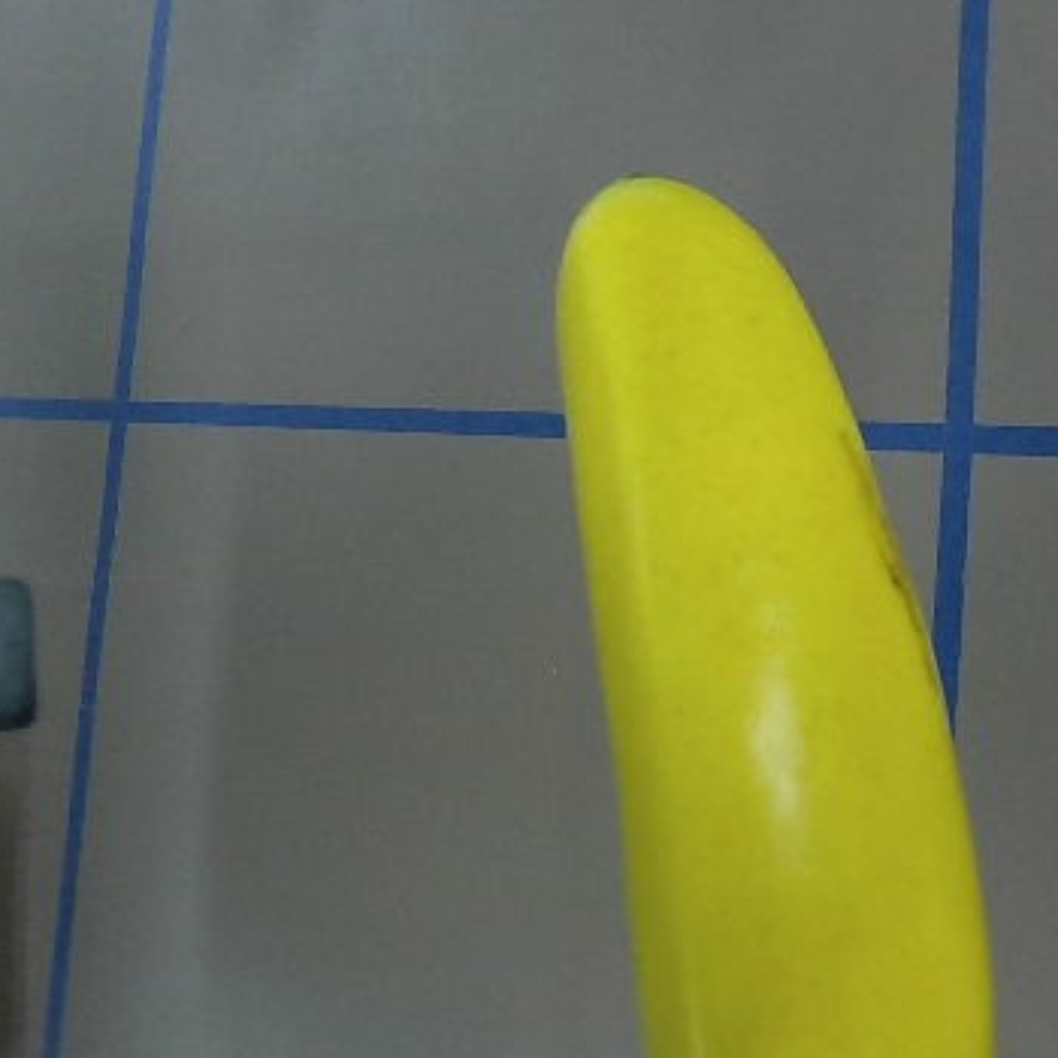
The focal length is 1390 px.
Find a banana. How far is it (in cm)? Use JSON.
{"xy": [811, 947], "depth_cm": 14.2}
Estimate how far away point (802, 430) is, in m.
0.172
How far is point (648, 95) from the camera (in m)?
0.542
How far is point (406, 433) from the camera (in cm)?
57.7
